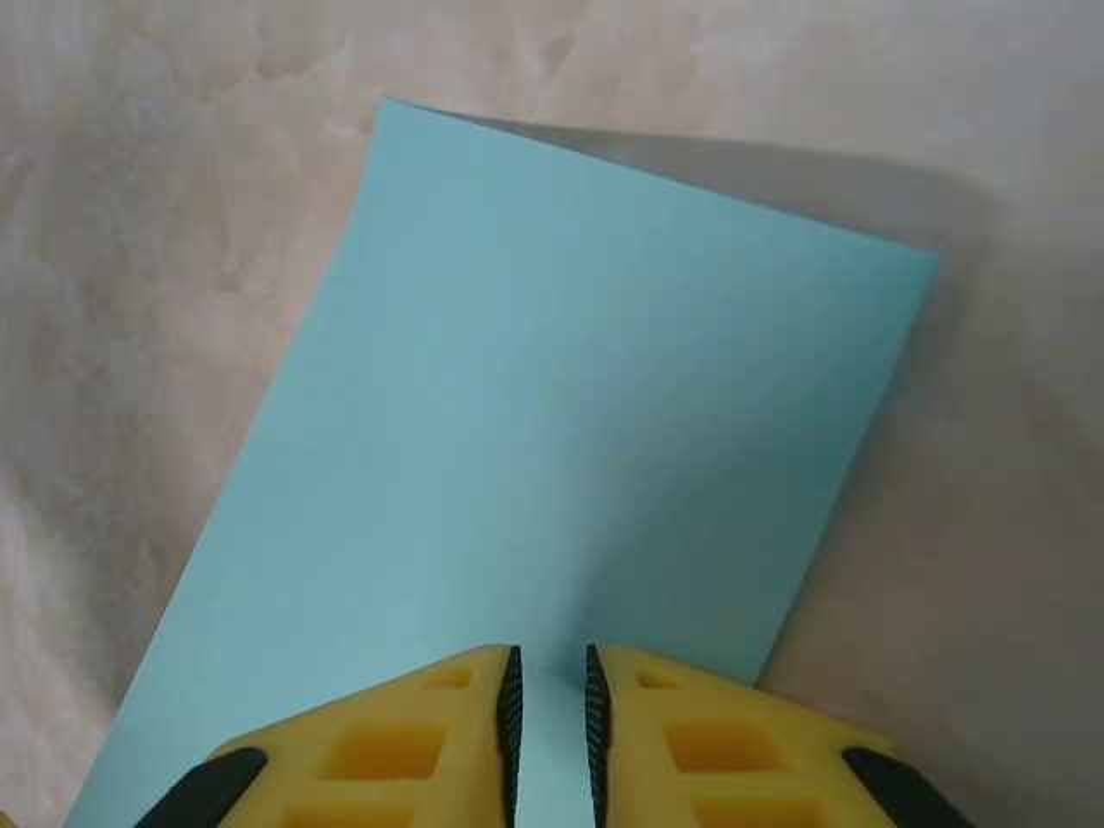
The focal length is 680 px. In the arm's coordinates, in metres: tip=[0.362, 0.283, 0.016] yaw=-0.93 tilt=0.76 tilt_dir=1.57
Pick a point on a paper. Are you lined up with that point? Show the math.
Paper: at (577, 388)
Going straight down, the gripper lands at: (575, 667)
Gap right in the image ≈ 0.001 m
Gap up in the image ≈ 0.039 m
Image right, in the arm's axes = (cos(yaw), sin(yaw)) = (cos(-0.93), sin(-0.93)) = (0.598, -0.802)
Image up, in the arm's axes = (-sin(yaw), cos(yaw)) = (0.802, 0.598)
Move = gap right × image right + gap up × image up = 0.001 × (0.598, -0.802) + 0.039 × (0.802, 0.598) = (0.032, 0.023) m
Target = tip + move = (0.362, 0.283) + (0.032, 0.023) = (0.394, 0.306) m
Length of the move = √(0.032² + 0.023²) = 0.039 m
Lined up (within 0.02 m)? 0.039 ≥ 0.02, so no
